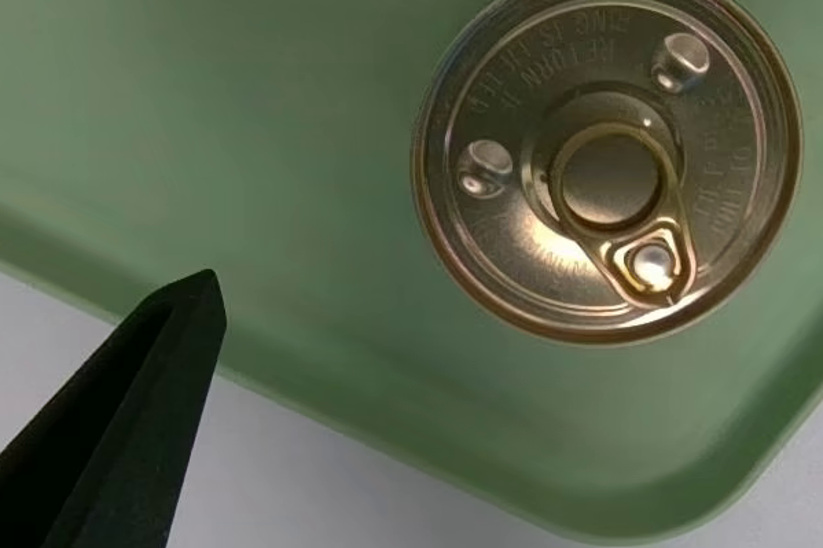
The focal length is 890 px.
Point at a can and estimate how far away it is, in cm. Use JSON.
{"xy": [606, 127], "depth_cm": 15.2}
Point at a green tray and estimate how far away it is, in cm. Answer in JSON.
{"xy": [87, 47], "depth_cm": 17.8}
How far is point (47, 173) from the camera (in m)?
0.189
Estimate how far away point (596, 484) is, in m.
0.222
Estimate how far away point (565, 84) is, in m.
0.149
